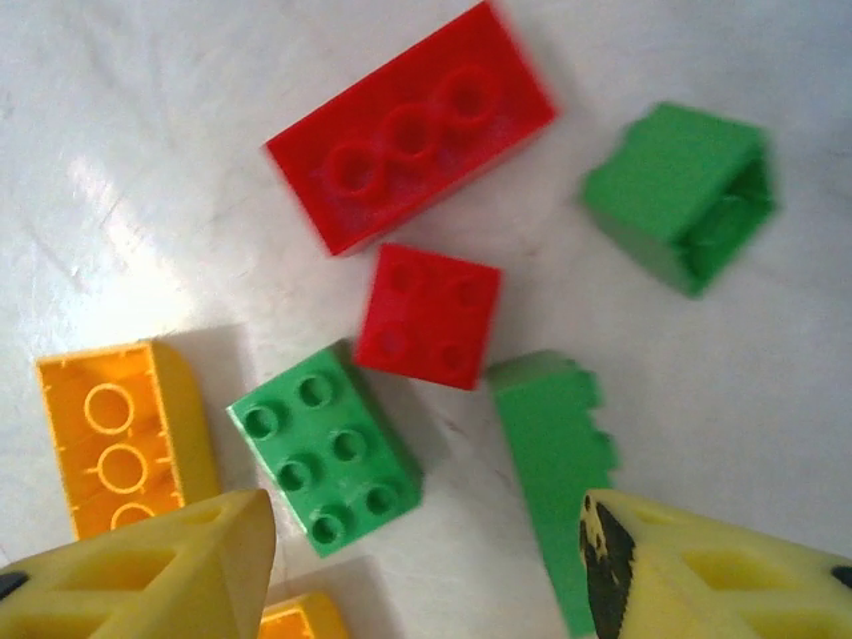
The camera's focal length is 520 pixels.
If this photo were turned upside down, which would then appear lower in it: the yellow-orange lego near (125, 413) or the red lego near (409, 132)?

the red lego

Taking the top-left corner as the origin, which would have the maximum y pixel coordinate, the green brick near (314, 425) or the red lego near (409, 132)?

the green brick

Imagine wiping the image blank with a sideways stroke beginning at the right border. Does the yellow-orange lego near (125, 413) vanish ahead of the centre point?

no

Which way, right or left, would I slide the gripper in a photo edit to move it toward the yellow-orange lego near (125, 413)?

left

